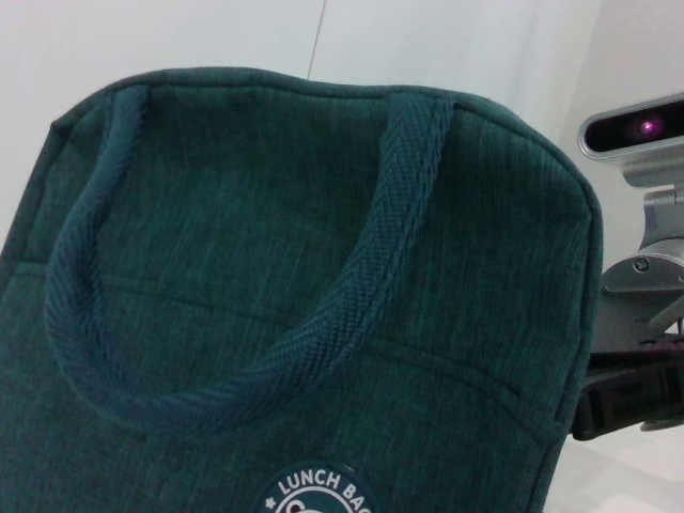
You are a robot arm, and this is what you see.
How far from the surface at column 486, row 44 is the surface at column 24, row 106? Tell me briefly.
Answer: My estimate is 0.790 meters.
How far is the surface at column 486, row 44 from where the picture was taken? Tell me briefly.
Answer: Approximately 1.038 meters.
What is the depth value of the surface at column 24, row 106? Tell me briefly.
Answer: It's about 0.429 meters away.
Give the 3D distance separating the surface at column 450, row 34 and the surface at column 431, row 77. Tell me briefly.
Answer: About 0.067 meters apart.
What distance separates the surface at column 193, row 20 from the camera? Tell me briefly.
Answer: The surface at column 193, row 20 sits about 0.526 meters away.
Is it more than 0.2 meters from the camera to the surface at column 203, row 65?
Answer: Yes
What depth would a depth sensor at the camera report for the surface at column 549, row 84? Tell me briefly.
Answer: I'd say 1.415 meters.
